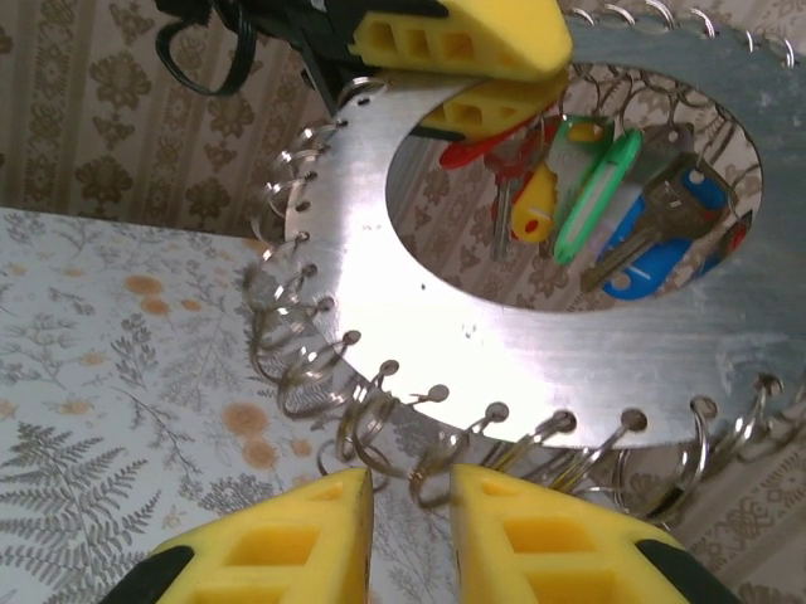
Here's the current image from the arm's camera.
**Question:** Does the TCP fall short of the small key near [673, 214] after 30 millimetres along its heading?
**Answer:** yes

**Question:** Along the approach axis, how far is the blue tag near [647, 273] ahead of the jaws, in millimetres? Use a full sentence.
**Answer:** Along the gripper's pointing direction, the blue tag near [647, 273] lies ahead of the fingertips by 73 millimetres.

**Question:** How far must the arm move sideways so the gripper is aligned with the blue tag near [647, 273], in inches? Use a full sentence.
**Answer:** Centering the tool tip on the blue tag near [647, 273] calls for a sideways translation of 3.0 inches to the right.

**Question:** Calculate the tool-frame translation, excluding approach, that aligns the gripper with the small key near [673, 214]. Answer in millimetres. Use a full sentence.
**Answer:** The alignment correction needed for the small key near [673, 214] in the tool frame is 79 millimetres to the right and 34 millimetres up.

